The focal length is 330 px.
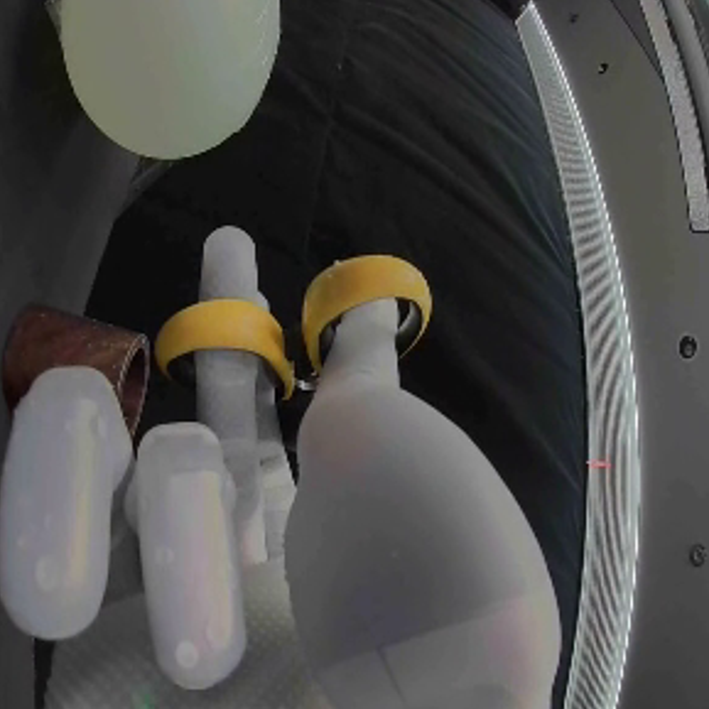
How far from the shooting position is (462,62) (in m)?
1.412

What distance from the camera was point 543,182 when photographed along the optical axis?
1.523m

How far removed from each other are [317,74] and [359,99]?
0.494ft

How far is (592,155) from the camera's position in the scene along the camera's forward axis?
4.702 ft

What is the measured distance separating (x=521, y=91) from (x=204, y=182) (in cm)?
194.5

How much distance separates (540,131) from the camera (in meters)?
1.683

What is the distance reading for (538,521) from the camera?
1.049 meters

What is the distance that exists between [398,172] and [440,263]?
0.266 metres

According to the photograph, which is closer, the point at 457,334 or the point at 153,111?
the point at 153,111

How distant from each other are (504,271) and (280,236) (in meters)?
0.847

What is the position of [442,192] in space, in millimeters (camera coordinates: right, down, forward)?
(309, -451, 1096)

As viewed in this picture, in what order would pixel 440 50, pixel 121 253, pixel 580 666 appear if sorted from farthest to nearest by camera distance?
pixel 440 50 > pixel 580 666 > pixel 121 253

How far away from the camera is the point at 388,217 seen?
3.123 ft

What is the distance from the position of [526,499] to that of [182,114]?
4.022 ft

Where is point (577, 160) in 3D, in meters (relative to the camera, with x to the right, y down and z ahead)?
(1.228, -0.869, 1.512)

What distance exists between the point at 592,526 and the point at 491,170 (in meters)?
1.273

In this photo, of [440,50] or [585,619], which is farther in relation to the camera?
[440,50]

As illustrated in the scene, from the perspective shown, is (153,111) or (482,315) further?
(482,315)

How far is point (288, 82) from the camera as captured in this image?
2.900 feet

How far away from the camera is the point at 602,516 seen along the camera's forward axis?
44.29 inches

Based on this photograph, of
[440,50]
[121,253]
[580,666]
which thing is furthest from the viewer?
[440,50]

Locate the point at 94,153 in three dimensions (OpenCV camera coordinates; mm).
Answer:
(-250, -169, 246)

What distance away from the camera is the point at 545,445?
3.727ft
